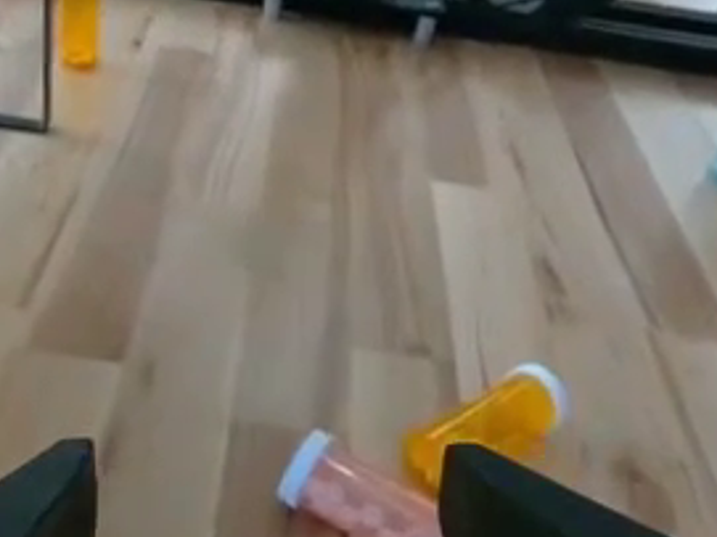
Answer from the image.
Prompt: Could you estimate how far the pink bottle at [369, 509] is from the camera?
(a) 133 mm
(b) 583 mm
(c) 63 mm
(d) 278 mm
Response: d

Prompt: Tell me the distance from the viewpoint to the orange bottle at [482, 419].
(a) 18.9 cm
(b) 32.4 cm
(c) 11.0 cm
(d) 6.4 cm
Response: b

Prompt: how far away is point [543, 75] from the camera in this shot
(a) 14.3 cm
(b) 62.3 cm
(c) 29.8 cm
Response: b

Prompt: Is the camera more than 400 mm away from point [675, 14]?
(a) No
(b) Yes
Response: b

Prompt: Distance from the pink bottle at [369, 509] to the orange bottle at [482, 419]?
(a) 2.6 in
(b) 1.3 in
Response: a

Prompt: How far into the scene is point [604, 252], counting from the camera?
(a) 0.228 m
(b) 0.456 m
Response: b

